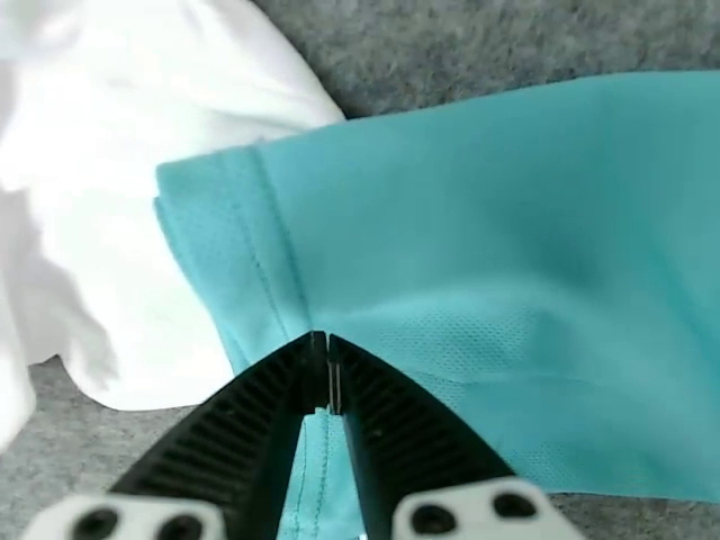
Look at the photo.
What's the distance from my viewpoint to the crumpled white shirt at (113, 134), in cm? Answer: about 12.4 centimetres
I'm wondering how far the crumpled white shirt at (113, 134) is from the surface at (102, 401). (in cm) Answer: about 9.1 centimetres
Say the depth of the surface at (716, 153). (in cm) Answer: about 12.2 centimetres
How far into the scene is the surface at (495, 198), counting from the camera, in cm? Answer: about 13.0 centimetres
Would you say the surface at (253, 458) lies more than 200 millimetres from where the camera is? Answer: no
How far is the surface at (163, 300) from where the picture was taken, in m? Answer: about 0.150 metres
